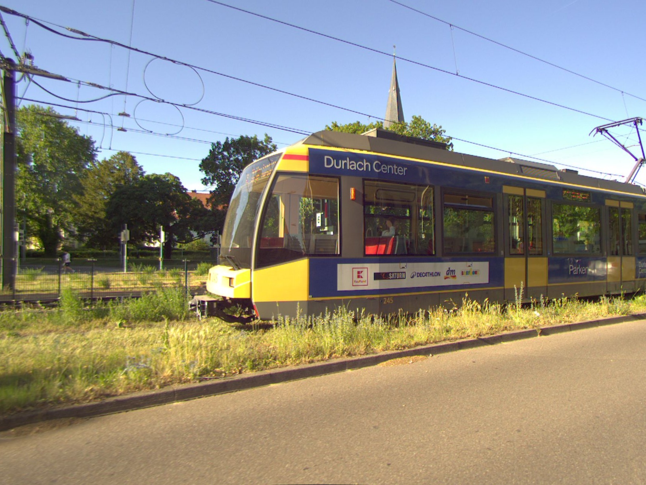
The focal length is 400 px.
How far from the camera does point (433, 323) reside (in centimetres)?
691

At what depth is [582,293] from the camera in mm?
10007

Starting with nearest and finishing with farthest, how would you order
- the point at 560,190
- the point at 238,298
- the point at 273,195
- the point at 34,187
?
the point at 238,298 → the point at 273,195 → the point at 560,190 → the point at 34,187

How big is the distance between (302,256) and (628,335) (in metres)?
5.87

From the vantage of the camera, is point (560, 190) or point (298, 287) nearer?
point (298, 287)

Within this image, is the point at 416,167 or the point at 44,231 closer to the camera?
the point at 416,167

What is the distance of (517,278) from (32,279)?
58.0 feet

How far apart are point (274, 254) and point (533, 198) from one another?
6384 millimetres

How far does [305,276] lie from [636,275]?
424 inches

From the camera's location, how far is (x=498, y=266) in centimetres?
838

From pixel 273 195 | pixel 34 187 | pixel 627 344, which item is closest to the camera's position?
pixel 627 344

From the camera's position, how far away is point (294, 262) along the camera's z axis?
6079 mm

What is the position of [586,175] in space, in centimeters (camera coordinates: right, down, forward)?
(710, -173, 1074)

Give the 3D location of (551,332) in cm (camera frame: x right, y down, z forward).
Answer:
(405, 153, 702)

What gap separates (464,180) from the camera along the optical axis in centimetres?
788

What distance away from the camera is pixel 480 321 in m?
6.75

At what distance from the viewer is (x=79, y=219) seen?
181 ft

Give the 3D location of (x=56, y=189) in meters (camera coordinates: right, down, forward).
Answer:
(-39.67, -7.57, 59.27)

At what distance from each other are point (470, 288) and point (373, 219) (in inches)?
98.7

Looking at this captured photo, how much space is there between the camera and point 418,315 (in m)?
6.70

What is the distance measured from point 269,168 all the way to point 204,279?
1.85 m

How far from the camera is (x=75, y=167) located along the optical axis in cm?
6642
